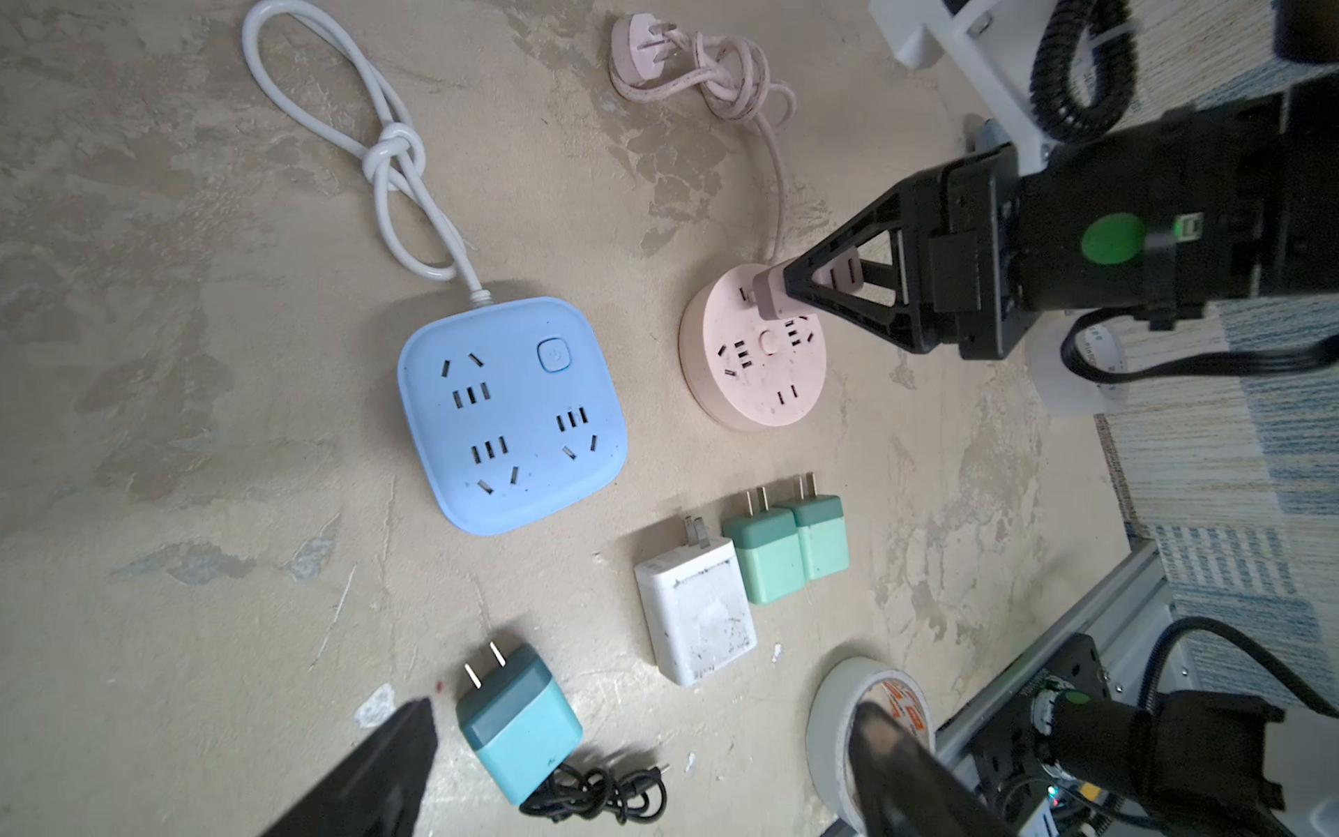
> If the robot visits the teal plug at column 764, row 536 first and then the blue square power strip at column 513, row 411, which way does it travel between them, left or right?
left
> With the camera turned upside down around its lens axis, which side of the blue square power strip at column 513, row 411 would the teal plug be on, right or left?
left
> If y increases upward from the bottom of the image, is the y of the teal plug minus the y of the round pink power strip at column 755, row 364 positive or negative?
negative
